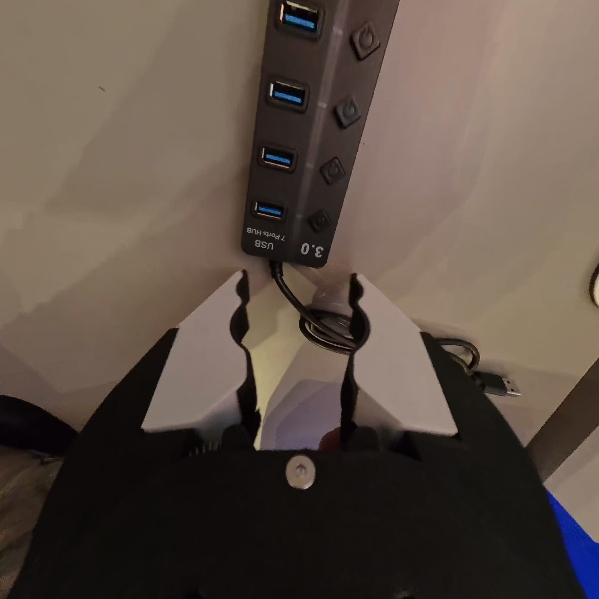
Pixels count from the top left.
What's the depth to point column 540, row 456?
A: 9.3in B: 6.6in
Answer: A
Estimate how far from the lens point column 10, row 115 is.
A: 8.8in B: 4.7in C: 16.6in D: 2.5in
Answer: B
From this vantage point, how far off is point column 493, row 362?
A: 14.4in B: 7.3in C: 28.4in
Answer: B
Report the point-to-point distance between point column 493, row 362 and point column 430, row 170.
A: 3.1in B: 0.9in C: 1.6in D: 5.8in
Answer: D
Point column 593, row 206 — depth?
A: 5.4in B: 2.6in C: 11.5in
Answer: A
